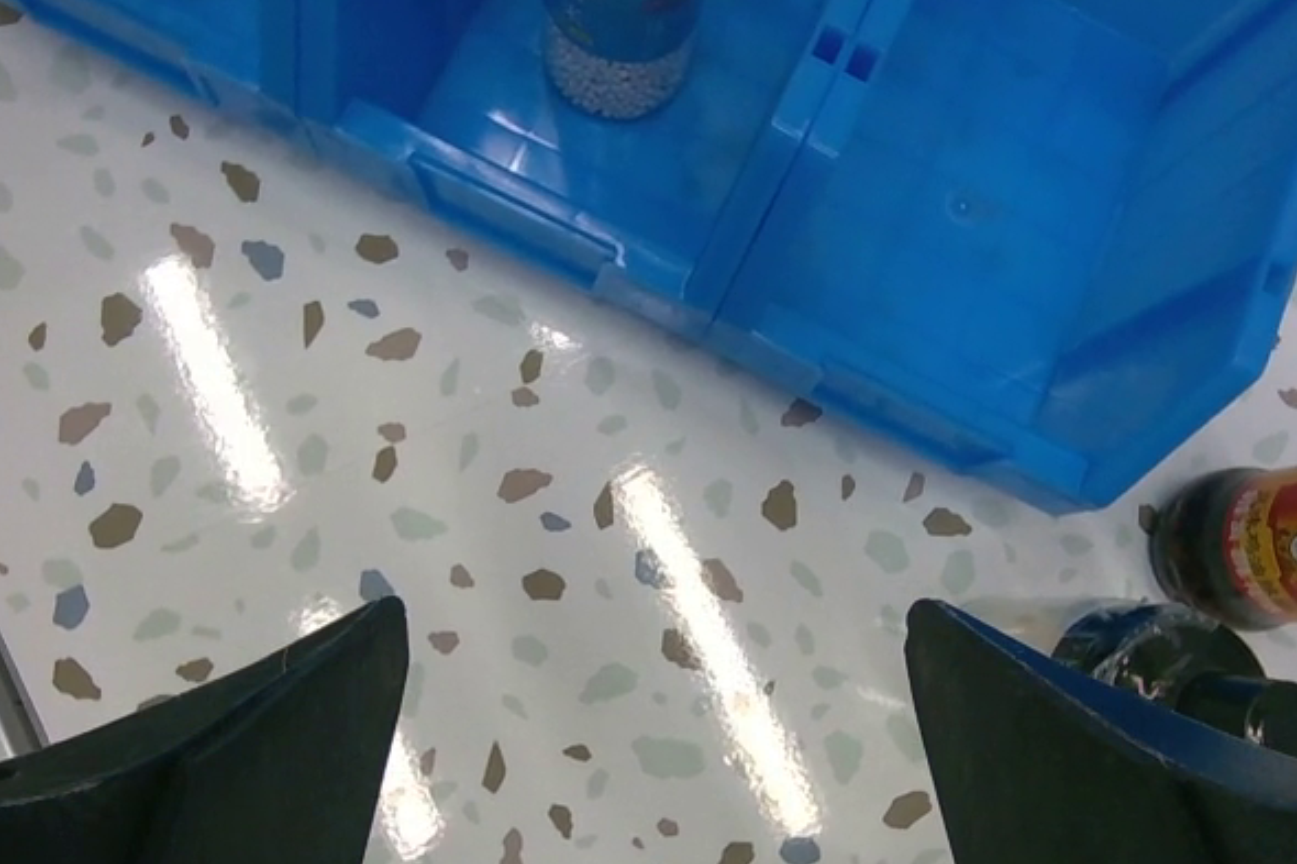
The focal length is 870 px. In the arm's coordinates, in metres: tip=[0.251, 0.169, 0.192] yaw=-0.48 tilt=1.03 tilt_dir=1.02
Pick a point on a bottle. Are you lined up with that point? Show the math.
Bottle: pixel (1249, 541)
Spot straight below the gripper: (597, 632)
Error right in the picture ≈ 0.229 m
Error up in the picture ≈ 0.032 m
Picture right, in the arm's axes = (cos(yaw), sin(yaw)) = (cos(-0.48), sin(-0.48)) = (0.887, -0.462)
Picture up, in the arm's axes = (-sin(yaw), cos(yaw)) = (0.462, 0.887)
Move = error right * picture right + error up * picture up = 0.229 * (0.887, -0.462) + 0.032 * (0.462, 0.887) = (0.218, -0.077) m
New position = tip + move = (0.251, 0.169) + (0.218, -0.077) = (0.469, 0.092) m
Distance to move = sqrt(0.218^2 + (-0.077)^2) = 0.231 m
Lined up (within 0.02 m)? 0.231 >= 0.02, so no
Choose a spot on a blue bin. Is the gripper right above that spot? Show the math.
Blue bin: pixel (1025, 256)
Spot straight below the gripper: (597, 632)
Error right in the picture ≈ 0.178 m
Error up in the picture ≈ 0.159 m
Picture right, in the arm's axes = (cos(yaw), sin(yaw)) = (cos(-0.48), sin(-0.48)) = (0.887, -0.462)
Picture up, in the arm's axes = (-sin(yaw), cos(yaw)) = (0.462, 0.887)
Move = error right * picture right + error up * picture up = 0.178 * (0.887, -0.462) + 0.159 * (0.462, 0.887) = (0.231, 0.059) m
New position = tip + move = (0.251, 0.169) + (0.231, 0.059) = (0.482, 0.228) m
Distance to move = sqrt(0.231^2 + 0.059^2) = 0.238 m
Lined up (within 0.02 m)? 0.238 >= 0.02, so no
